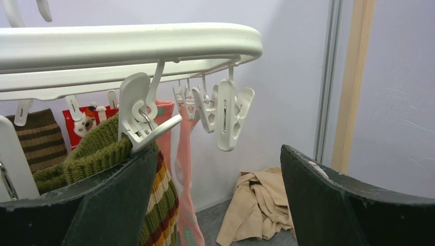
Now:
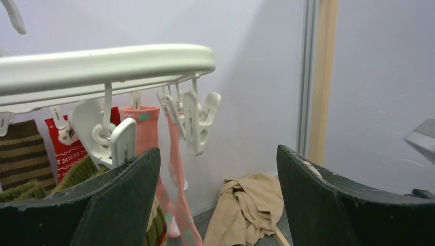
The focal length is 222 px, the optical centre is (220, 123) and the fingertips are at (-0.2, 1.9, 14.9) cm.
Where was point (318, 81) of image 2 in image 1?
[350, 73]
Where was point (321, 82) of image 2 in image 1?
[353, 74]
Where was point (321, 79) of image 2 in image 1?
[353, 71]
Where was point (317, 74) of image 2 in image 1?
[349, 65]
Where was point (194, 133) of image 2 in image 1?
[228, 126]
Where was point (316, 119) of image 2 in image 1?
[344, 113]
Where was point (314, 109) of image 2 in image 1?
[343, 103]
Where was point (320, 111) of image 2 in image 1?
[350, 105]
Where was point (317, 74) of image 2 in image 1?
[349, 66]
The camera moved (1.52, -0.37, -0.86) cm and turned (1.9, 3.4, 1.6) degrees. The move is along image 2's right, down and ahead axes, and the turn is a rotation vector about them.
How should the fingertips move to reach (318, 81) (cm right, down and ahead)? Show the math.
Same point in image 1: (350, 73)
Lens distortion: small
Corrected for the turn = (350, 73) rotated by (-1.9, -3.4, -1.6) degrees = (331, 79)
Disparity in x = 331 - 318 = 13 px
Pixels from centre = 331 - 220 = 111 px
Depth = (focal length × move right - pixels from centre × move ahead) / disparity = (222 × 1.52 - 111 × (-0.86)) / 13 = (337.44 - (-95.46)) / 13 = 432.9 / 13 = 33.3 cm
Right of the camera = (x - centre x) × depth / focal length = (318 - 220) × 33.3 / 222 = 14.7 cm
Down from the camera = (y - centre y) × depth / focal length = (81 - 123) × 33.3 / 222 = -6.3 cm
From the fingertips = (right, down, depth) - fingertips = (14.7, -6.3, 33.3) - (-0.2, 1.9, 14.9) = (14.9, -8.2, 18.4) cm
If I closed now, would that point be between the fingertips? no
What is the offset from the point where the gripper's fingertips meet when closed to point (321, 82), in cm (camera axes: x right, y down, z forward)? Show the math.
Same point in image 1: (353, 74)
Lens distortion: small
Corrected for the turn = (353, 74) rotated by (-1.9, -3.4, -1.6) degrees = (334, 80)
Disparity in x = 334 - 321 = 13 px
Pixels from centre = 334 - 220 = 114 px
Depth = (focal length × move right - pixels from centre × move ahead) / disparity = (222 × 1.52 - 114 × (-0.86)) / 13 = (337.44 - (-98.04)) / 13 = 435.48 / 13 = 33.5 cm
Right of the camera = (x - centre x) × depth / focal length = (321 - 220) × 33.5 / 222 = 15.2 cm
Down from the camera = (y - centre y) × depth / focal length = (82 - 123) × 33.5 / 222 = -6.2 cm
From the fingertips = (right, down, depth) - fingertips = (15.2, -6.2, 33.5) - (-0.2, 1.9, 14.9) = (15.4, -8.1, 18.6) cm
If I closed now, would that point be between the fingertips? no
